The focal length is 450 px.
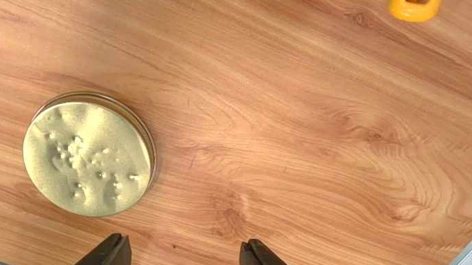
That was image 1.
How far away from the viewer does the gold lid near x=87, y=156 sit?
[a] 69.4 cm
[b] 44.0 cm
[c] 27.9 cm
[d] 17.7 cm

c

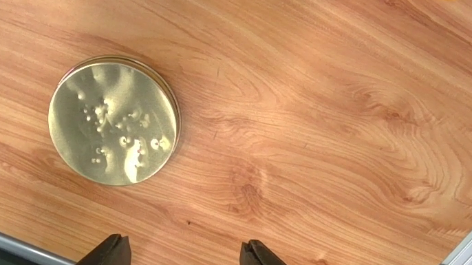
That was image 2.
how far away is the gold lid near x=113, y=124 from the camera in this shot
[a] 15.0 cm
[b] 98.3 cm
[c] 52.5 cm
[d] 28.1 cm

d

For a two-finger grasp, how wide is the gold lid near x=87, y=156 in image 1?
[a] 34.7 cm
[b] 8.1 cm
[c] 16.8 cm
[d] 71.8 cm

b

